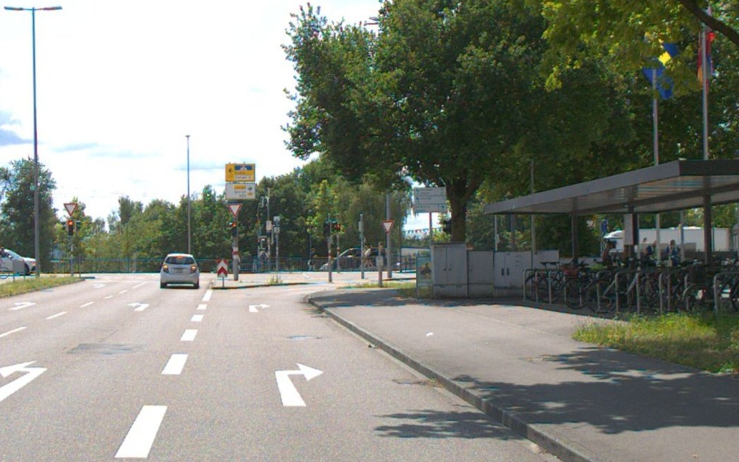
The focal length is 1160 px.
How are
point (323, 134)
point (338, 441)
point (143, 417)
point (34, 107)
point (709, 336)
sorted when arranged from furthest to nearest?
point (34, 107)
point (323, 134)
point (709, 336)
point (143, 417)
point (338, 441)

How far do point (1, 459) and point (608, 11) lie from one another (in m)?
11.6

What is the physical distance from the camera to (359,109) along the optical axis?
35.9 meters

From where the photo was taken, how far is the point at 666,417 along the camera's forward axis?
34.3 feet

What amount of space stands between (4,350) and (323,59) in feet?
70.2

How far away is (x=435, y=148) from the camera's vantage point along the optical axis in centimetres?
3681

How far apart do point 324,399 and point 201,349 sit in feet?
22.4

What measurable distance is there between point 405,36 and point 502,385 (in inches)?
942

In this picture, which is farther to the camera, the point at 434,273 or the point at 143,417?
the point at 434,273

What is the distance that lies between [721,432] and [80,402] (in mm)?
6229

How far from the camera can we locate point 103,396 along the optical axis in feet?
40.6

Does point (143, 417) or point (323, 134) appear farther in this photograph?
point (323, 134)

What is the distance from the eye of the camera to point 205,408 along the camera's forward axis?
38.0 feet

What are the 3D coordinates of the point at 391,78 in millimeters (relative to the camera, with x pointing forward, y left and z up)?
(36140, -677, 4474)

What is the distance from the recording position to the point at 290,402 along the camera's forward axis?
12232mm

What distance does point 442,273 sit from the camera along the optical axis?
3517 cm

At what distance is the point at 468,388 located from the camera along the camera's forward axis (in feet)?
42.8

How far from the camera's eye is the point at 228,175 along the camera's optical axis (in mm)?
64100

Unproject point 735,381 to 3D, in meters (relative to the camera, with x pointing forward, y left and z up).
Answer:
(12.72, -3.89, -1.53)

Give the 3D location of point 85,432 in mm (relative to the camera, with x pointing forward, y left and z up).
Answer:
(9892, 2461, -1671)

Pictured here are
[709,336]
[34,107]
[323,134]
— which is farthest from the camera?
[34,107]

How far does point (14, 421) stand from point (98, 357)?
690 cm
